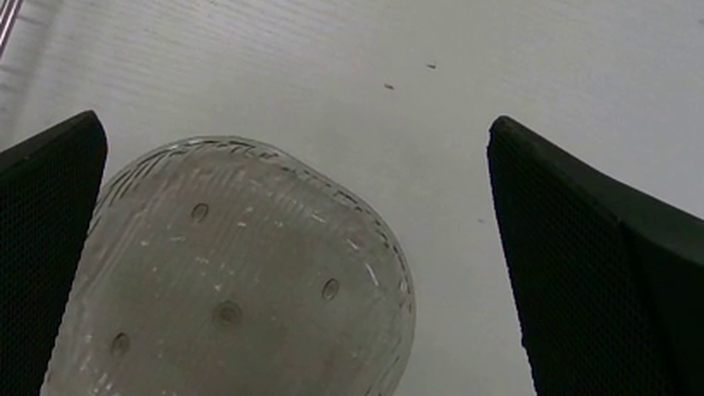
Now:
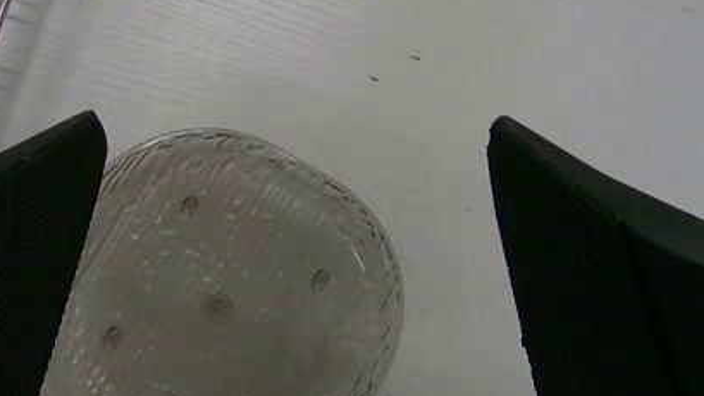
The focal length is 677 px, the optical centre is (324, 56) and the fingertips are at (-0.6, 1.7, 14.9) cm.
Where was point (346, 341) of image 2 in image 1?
[356, 351]
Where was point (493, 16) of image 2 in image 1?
[509, 25]
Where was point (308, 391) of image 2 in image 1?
out of view
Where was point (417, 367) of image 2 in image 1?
[428, 379]
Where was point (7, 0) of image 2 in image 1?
[19, 0]
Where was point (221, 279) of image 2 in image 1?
[230, 287]
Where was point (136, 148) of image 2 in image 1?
[148, 154]
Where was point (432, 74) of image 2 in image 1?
[447, 83]
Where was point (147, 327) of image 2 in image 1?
[155, 335]
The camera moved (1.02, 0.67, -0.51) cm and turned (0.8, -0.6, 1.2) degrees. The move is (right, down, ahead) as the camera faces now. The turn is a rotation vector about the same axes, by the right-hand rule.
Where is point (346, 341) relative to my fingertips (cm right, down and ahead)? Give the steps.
Same point in image 1: (356, 351)
Lens distortion: small
With the camera's turn undone = (356, 351) rotated by (-0.8, 0.6, -1.2) degrees = (370, 362)
Parallax in x = 370 − 346 = 24 px
Pixels from centre = 370 − 324 = 46 px
Depth = (focal length × move right − pixels from centre × move ahead) / parallax = (677 × 1.02 − 46 × (-0.51)) / 24 = (690.54 − (-23.46)) / 24 = 714 / 24 = 29.8 cm
Right of the camera = (x − centre x) × depth / focal length = (346 − 324) × 29.8 / 677 = 1.0 cm
Down from the camera = (y − centre y) × depth / focal length = (341 − 56) × 29.8 / 677 = 12.5 cm
Offset = (right, down, depth) − fingertips = (1.0, 12.5, 29.8) − (-0.6, 1.7, 14.9) = (1.6, 10.8, 14.9) cm
Is that point where the fingertips would close? no
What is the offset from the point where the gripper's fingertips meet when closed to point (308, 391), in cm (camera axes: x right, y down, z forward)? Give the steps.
Same point in image 1: out of view, so can't triangulate
Estimated depth ≈ 29.1 cm
Right of the camera = (x − centre x) × depth / focal length = (308 − 324) × 29.1 / 677 = -0.7 cm
Down from the camera = (y − centre y) × depth / focal length = (391 − 56) × 29.1 / 677 = 14.4 cm
Offset = (right, down, depth) − fingertips = (-0.7, 14.4, 29.1) − (-0.6, 1.7, 14.9) = (-0.1, 12.7, 14.2) cm
Is that point where the fingertips would close? no
